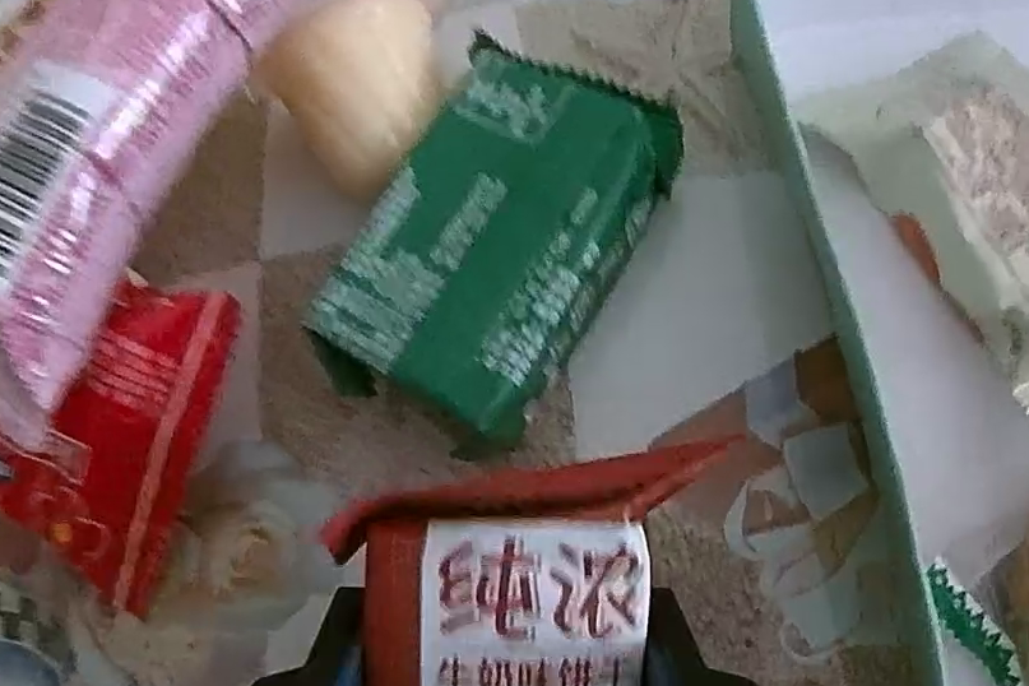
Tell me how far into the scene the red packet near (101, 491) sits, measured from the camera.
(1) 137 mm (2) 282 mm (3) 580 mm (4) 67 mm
1
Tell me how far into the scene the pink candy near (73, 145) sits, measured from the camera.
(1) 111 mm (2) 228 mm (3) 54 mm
1
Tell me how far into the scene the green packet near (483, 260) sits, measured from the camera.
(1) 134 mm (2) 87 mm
1
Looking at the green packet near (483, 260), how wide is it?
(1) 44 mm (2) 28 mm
1
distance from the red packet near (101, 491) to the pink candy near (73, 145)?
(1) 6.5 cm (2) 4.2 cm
1
